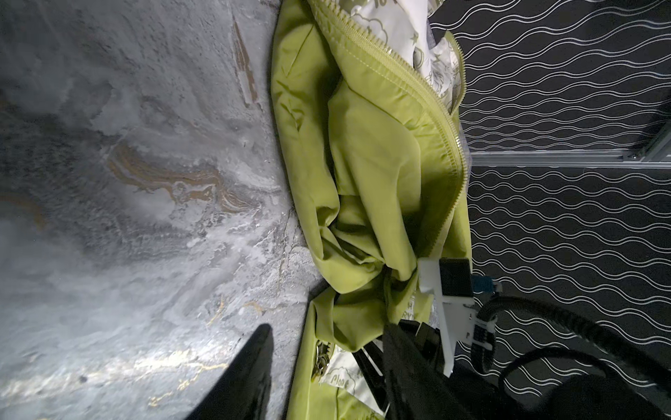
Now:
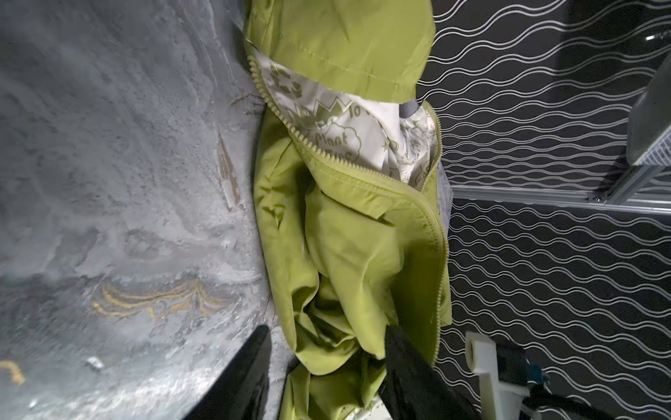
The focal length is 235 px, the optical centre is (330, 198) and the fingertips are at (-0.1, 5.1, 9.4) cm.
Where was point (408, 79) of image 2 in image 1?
out of view
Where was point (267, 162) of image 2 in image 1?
[285, 54]
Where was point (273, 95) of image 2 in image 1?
out of view
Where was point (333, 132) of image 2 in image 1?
[357, 23]
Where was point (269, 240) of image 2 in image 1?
[290, 141]
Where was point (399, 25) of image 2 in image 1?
out of view
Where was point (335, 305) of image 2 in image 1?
[356, 227]
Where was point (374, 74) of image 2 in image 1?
out of view
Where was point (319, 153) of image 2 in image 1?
[352, 24]
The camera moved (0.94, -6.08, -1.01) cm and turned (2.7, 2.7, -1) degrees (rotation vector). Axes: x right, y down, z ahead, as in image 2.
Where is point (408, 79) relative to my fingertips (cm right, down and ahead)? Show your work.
Same point in image 1: out of view, so can't triangulate
Depth ≈ 17.7 cm
Right of the camera ≈ 5.9 cm
Down from the camera ≈ -8.4 cm
Offset = (right, down, depth) − fingertips = (5.9, -8.4, 17.7) − (-0.1, 5.1, 9.4) = (6.0, -13.5, 8.3) cm
Would closing now pinch that exact spot? no
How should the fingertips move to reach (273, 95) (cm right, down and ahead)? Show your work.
Same point in image 1: out of view, so can't triangulate
Depth ≈ 15.7 cm
Right of the camera ≈ -3.8 cm
Down from the camera ≈ -6.4 cm
Offset = (right, down, depth) − fingertips = (-3.8, -6.4, 15.7) − (-0.1, 5.1, 9.4) = (-3.7, -11.5, 6.3) cm
Would closing now pinch that exact spot? no
